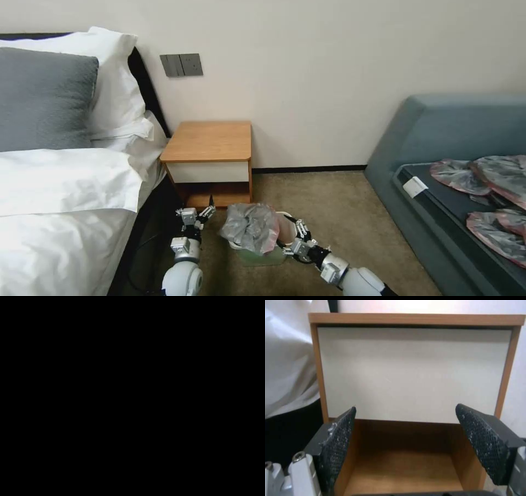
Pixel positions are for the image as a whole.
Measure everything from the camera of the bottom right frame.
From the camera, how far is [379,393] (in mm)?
285

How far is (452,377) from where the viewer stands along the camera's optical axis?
0.27 meters

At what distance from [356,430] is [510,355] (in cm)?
48.2

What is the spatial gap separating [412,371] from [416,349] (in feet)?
0.11

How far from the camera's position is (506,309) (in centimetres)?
51.3

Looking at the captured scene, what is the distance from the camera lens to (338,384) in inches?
11.22

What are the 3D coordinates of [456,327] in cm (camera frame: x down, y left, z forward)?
(-10.0, -11.2, 23.9)

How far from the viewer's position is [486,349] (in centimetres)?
25.0

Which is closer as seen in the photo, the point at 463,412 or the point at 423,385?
the point at 463,412

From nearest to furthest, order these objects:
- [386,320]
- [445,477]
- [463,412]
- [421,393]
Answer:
[463,412] < [386,320] < [421,393] < [445,477]

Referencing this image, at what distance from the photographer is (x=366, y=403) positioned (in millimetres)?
293

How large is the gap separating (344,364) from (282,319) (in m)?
0.15

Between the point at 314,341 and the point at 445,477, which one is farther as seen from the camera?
the point at 445,477

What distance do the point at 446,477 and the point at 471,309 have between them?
19.35 inches

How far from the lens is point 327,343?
262 millimetres

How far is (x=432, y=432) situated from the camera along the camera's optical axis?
2.078ft

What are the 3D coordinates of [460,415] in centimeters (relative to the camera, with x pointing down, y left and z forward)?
(1.1, -6.2, 12.5)
